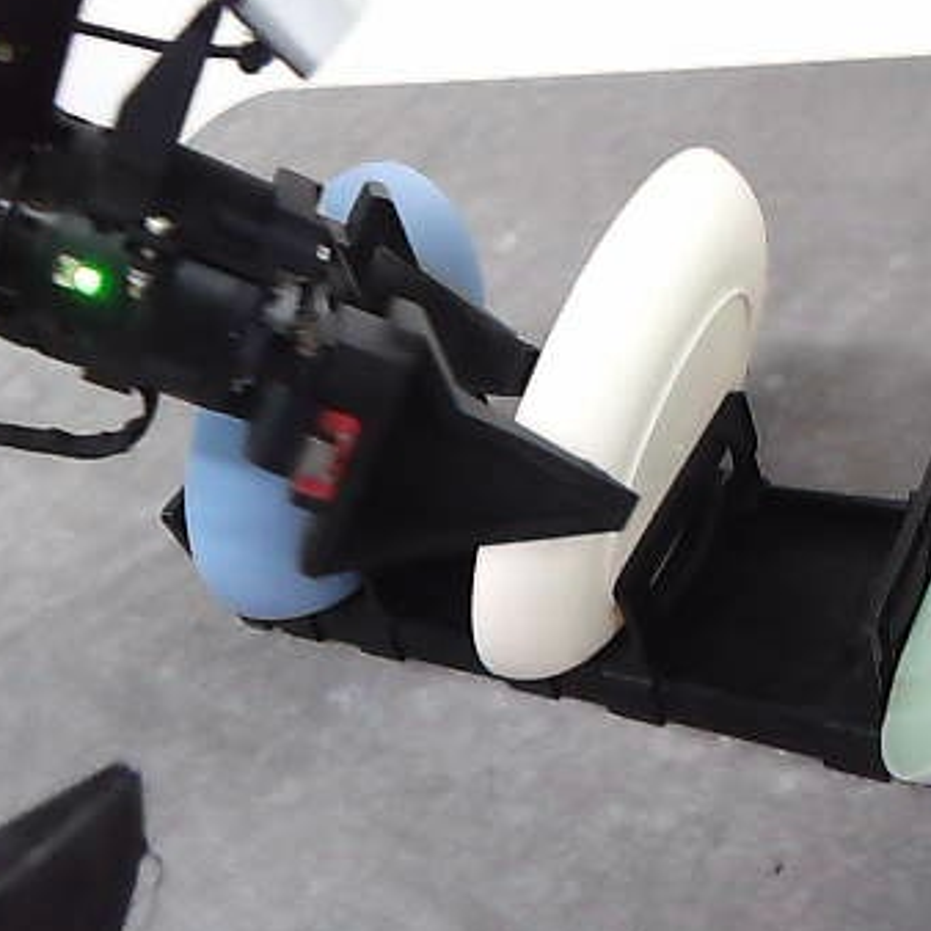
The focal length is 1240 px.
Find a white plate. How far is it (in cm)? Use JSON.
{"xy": [651, 340], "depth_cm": 36.6}
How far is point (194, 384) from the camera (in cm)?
32.7
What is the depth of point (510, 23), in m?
0.887
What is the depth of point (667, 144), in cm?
77.7
